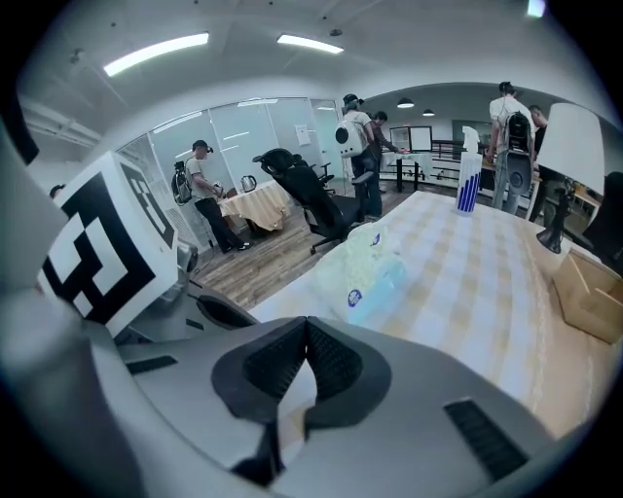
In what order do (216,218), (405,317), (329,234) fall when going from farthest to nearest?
(216,218) → (329,234) → (405,317)

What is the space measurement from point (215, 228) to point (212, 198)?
39.4cm

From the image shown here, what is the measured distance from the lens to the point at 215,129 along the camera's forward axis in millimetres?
1701

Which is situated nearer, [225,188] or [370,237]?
[370,237]

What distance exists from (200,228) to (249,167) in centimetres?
133.1

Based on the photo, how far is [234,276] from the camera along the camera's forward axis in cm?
149.3

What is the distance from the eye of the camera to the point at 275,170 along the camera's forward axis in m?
0.84

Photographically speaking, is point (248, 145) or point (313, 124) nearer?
point (248, 145)

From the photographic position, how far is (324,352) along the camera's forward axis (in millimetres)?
79

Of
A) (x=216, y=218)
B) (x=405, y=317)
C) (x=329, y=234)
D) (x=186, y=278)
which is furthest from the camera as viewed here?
(x=216, y=218)

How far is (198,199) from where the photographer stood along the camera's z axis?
141.1cm

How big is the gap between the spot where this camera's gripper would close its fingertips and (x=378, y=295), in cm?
13.4

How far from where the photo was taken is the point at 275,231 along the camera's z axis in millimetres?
2148

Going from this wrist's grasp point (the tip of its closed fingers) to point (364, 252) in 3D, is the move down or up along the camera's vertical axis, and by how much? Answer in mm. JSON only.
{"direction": "up", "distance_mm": 43}

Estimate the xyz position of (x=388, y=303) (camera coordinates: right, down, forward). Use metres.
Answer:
(0.112, 0.084, 0.185)

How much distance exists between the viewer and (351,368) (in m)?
0.06

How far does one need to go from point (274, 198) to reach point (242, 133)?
4.646 ft

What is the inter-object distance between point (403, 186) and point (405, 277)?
3227 mm

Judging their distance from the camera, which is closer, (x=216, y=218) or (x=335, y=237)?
(x=335, y=237)

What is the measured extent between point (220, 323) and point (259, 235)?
7.218 feet

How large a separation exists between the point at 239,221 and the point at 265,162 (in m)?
1.81

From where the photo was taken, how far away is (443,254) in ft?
0.74

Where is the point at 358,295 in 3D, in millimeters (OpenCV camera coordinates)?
(60, 62, 171)

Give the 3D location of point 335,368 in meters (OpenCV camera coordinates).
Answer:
(0.015, 0.072, 0.070)

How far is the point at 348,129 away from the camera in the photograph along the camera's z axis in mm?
1320

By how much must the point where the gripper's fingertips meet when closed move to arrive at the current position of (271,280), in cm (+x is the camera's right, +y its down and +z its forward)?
(-36.3, 28.3, 122.8)

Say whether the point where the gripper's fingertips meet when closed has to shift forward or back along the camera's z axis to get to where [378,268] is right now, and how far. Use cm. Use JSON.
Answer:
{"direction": "forward", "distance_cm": 8.1}
